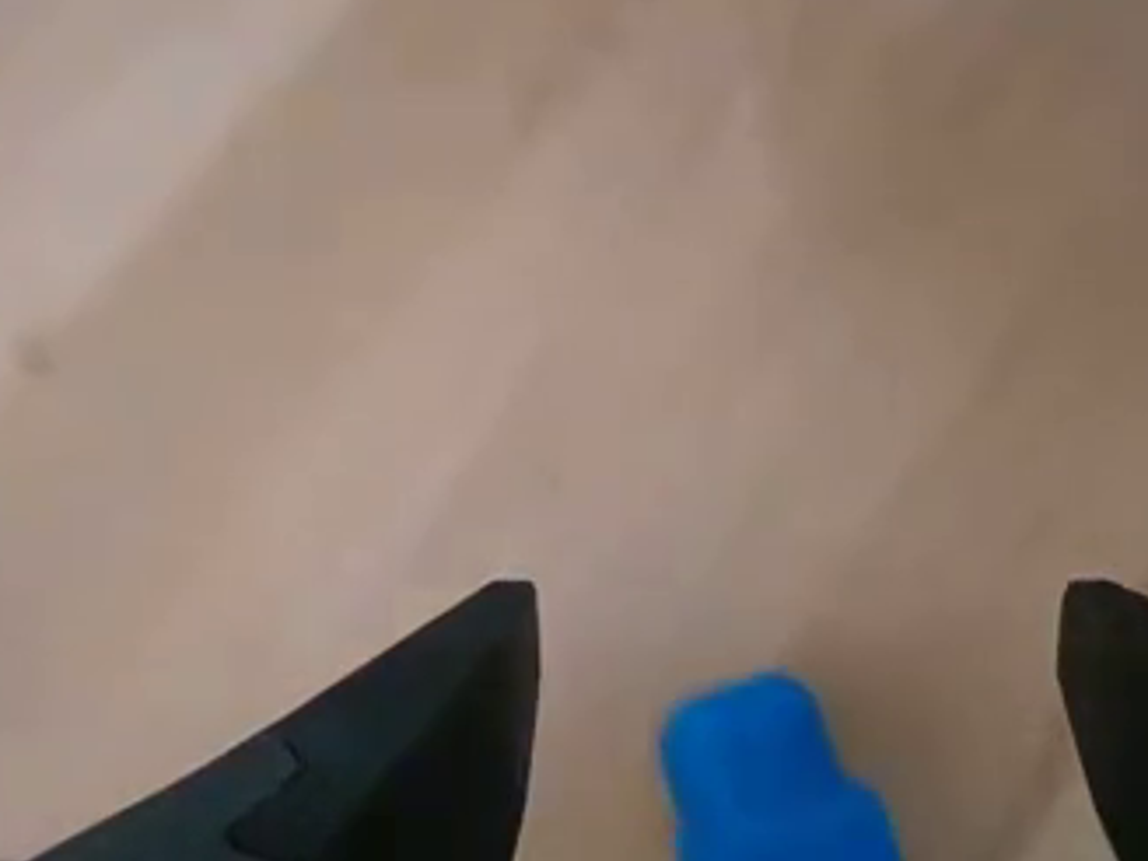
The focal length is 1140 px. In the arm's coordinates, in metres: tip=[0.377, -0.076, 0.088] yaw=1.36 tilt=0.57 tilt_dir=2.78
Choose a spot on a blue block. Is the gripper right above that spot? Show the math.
Blue block: pixel (789, 859)
Going straight down, the gripper lands at: (697, 663)
Gap right in the picture: about 0.010 m
Gap up in the picture: about -0.029 m
Picture right, in the arm's axes = (cos(yaw), sin(yaw)) = (cos(1.36), sin(1.36)) = (0.209, 0.978)
Picture up, in the arm's axes = (-sin(yaw), cos(yaw)) = (-0.978, 0.209)
Move = gap right * picture right + gap up * picture up = 0.010 * (0.209, 0.978) + (-0.029) * (-0.978, 0.209) = (0.030, 0.004) m
Target = tip + move = (0.377, -0.076) + (0.030, 0.004) = (0.407, -0.072) m
Length of the move = sqrt(0.030^2 + 0.004^2) = 0.030 m
Lined up (within 0.02 m)? 0.030 >= 0.02, so no
